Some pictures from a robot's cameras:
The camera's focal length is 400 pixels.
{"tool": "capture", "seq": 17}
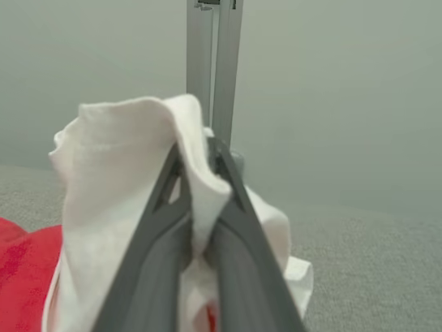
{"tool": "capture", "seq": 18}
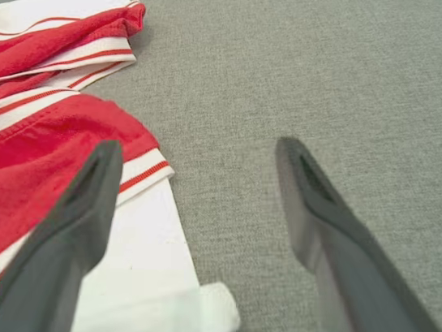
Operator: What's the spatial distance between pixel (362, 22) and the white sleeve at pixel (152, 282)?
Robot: Roughly 22.8 centimeters
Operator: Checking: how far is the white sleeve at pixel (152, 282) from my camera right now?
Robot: Roughly 17.3 centimeters
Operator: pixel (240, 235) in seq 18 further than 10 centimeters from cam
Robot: Yes
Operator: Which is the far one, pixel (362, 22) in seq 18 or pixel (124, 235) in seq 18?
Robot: Pixel (362, 22) in seq 18
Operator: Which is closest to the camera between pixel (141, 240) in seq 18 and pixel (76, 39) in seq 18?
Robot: Pixel (141, 240) in seq 18
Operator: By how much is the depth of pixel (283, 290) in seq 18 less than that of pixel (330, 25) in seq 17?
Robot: 36.1 centimeters
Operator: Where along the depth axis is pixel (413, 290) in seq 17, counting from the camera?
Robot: Roughly 29.6 centimeters
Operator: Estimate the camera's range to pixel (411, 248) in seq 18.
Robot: Roughly 17.6 centimeters
